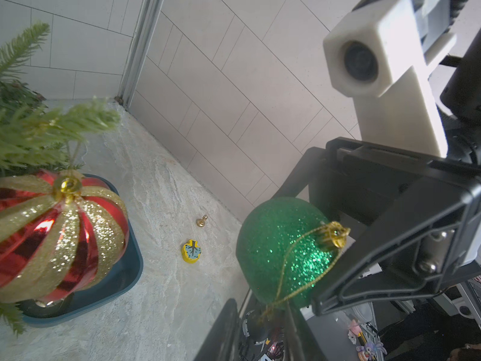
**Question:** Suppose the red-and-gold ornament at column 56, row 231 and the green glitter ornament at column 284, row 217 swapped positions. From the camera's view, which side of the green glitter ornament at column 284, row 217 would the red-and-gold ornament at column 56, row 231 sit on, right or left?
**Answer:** Right.

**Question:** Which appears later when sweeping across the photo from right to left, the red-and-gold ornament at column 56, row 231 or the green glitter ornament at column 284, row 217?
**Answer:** The red-and-gold ornament.

